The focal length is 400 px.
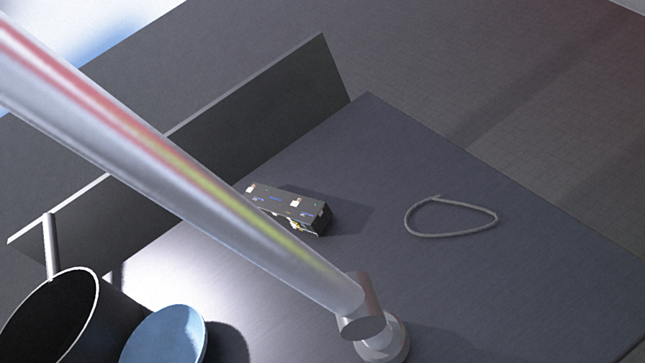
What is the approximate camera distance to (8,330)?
671mm

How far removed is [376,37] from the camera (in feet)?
7.471

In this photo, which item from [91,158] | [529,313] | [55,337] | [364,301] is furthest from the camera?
[55,337]

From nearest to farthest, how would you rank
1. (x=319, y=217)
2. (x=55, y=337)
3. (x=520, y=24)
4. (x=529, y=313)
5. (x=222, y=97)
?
(x=529, y=313) → (x=319, y=217) → (x=55, y=337) → (x=222, y=97) → (x=520, y=24)

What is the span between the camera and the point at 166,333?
666mm

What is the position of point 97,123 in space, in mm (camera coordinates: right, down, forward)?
(-126, -33, 222)

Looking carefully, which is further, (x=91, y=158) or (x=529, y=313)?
(x=529, y=313)

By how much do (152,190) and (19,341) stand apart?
65.1 centimetres

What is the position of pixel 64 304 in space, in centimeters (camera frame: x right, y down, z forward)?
(-48.2, 22.9, 74.0)

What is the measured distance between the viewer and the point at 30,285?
1.975 meters

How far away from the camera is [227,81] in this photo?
8.691 ft

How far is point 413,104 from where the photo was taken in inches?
69.90

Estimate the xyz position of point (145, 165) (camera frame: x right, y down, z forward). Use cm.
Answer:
(-10.9, -1.0, 24.4)

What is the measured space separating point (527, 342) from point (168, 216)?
858mm

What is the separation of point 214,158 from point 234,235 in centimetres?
74.2

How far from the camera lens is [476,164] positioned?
66.2cm

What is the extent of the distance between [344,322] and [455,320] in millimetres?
181

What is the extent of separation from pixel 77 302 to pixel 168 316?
223 millimetres

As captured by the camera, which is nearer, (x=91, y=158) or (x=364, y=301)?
(x=91, y=158)

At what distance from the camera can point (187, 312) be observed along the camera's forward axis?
658mm

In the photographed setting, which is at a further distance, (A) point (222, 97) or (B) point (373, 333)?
(A) point (222, 97)

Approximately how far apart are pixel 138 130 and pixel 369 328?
1.024 ft

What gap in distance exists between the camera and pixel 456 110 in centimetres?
164.5
